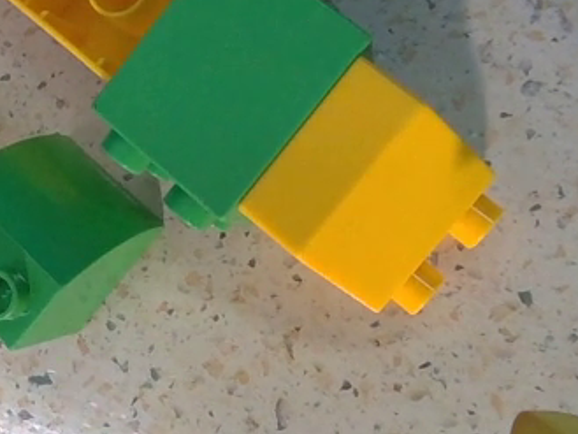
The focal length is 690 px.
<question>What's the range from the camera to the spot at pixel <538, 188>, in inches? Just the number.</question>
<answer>5.4</answer>
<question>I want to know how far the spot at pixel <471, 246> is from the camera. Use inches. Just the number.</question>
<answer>5.0</answer>
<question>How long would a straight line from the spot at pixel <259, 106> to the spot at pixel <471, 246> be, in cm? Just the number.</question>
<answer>4.7</answer>
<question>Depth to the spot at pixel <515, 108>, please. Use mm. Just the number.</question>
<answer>137</answer>
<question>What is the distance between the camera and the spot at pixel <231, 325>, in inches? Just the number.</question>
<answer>5.7</answer>
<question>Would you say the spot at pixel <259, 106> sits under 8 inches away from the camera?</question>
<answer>yes</answer>
